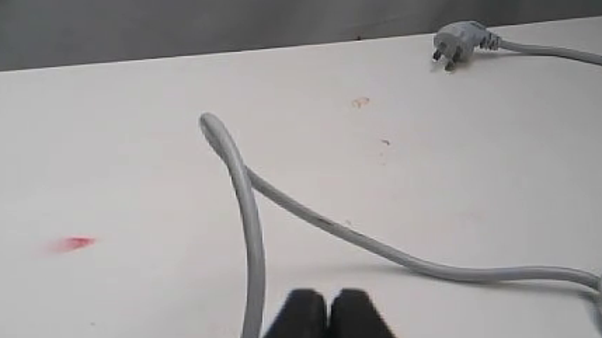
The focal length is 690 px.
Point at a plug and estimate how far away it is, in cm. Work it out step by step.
Pixel: (460, 42)
Edges: (432, 54), (488, 30)
Size in pixels = √((488 − 432)² + (54 − 30)²) = 61 px
Physical size ≈ 5.4 cm
Distance from the camera = focal length × physical size ÷ size in pixels = 690 × 5.4 ÷ 61 = 61.1 cm
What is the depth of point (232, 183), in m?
0.488
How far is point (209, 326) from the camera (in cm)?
37.6
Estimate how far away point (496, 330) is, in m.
0.359
